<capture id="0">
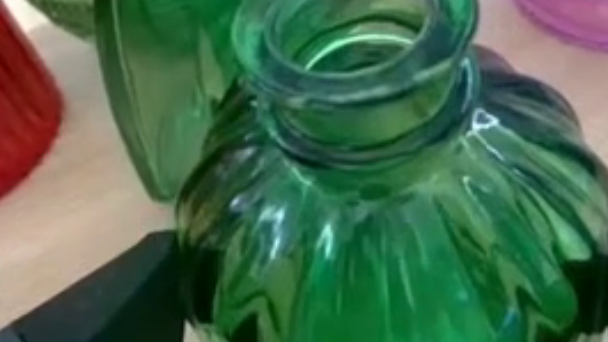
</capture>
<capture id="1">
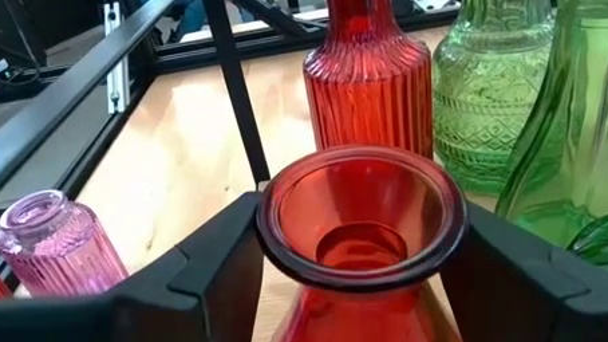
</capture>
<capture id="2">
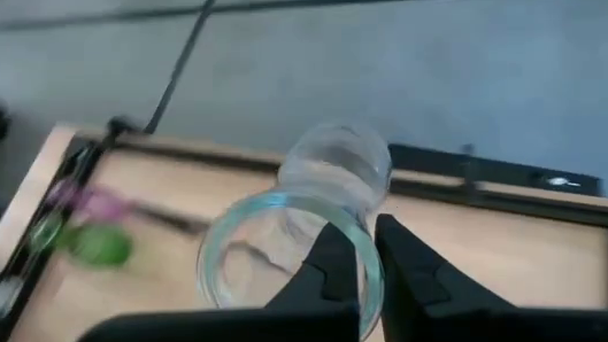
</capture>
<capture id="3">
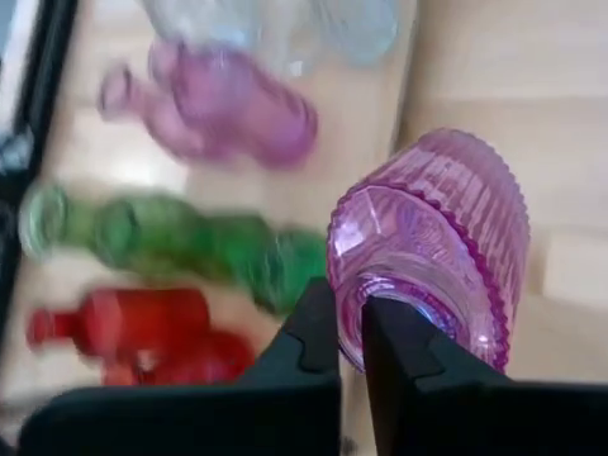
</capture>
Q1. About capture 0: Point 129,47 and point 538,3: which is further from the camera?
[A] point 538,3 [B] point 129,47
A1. A

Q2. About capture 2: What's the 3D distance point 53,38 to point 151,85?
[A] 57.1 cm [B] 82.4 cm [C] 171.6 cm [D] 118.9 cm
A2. D

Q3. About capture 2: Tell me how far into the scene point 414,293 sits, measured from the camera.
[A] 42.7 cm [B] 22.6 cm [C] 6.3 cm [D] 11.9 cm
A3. C

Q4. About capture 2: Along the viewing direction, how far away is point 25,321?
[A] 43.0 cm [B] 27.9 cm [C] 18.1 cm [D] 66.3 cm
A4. D

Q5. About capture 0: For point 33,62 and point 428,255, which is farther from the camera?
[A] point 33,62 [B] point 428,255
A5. A

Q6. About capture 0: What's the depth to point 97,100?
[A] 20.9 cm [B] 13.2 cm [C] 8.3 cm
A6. A

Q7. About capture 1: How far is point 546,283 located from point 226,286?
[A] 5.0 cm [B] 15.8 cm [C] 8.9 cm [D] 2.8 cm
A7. A

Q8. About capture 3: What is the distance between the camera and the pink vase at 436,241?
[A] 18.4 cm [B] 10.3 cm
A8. B

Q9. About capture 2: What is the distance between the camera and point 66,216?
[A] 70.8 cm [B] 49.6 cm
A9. A

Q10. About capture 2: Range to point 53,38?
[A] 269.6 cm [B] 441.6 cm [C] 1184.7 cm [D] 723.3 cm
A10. A

